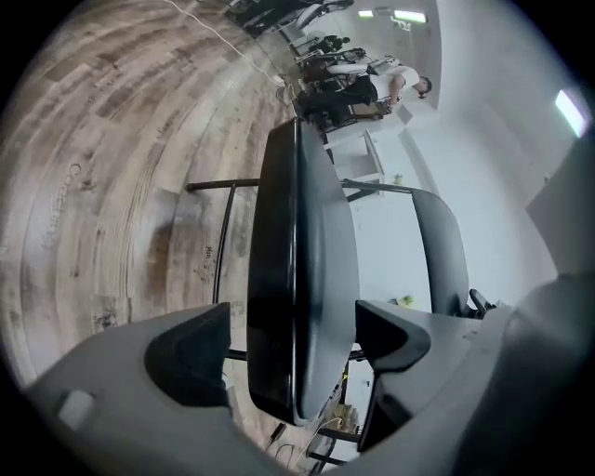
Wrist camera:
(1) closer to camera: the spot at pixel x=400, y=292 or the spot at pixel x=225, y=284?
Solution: the spot at pixel x=225, y=284
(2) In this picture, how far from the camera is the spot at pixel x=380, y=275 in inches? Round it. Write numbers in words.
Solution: sixty-seven inches
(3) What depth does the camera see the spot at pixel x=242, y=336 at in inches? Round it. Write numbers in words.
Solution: eighteen inches
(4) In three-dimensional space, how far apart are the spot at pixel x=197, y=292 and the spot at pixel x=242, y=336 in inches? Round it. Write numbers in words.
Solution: ten inches
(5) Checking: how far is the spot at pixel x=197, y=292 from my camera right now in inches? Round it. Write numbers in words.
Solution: fourteen inches
